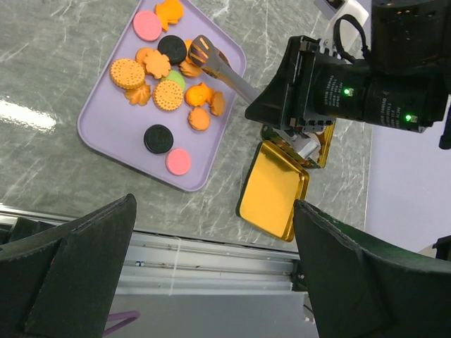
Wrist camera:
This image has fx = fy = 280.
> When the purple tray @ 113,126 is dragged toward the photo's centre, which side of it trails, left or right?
left
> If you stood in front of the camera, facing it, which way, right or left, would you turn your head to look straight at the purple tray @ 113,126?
right
